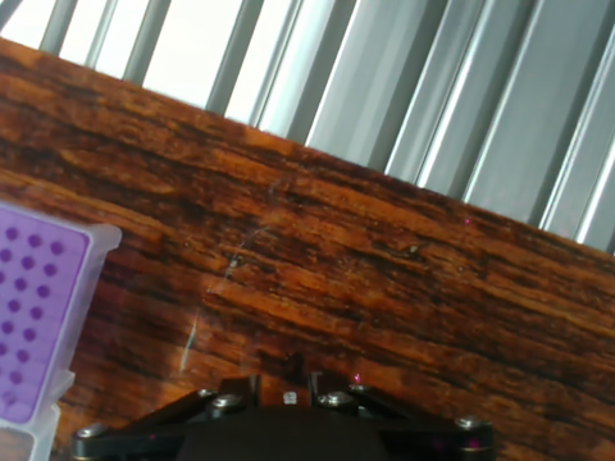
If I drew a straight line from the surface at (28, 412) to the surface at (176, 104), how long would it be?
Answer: approximately 144 mm
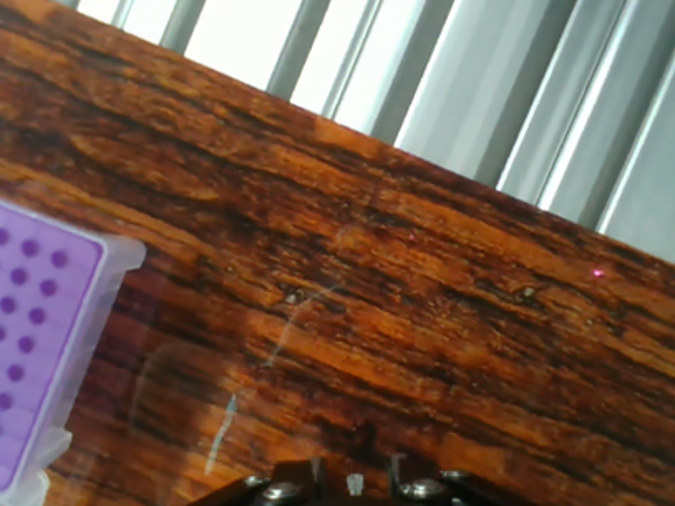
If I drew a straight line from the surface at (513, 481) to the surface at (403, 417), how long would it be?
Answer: approximately 46 mm
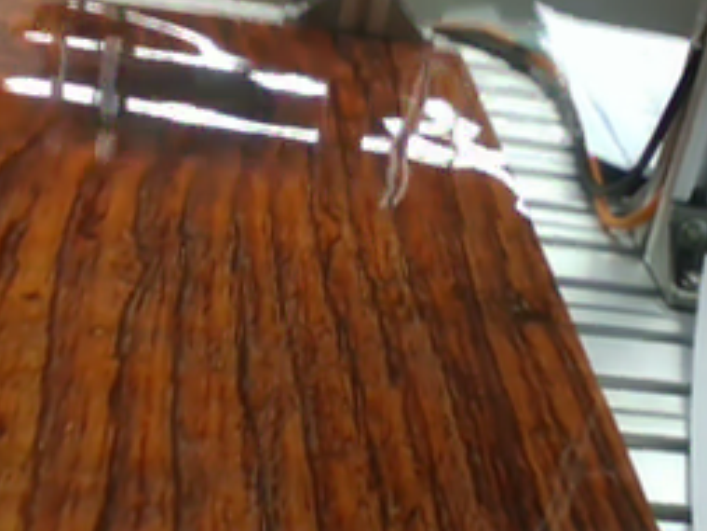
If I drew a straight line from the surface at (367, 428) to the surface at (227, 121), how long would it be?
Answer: approximately 261 mm
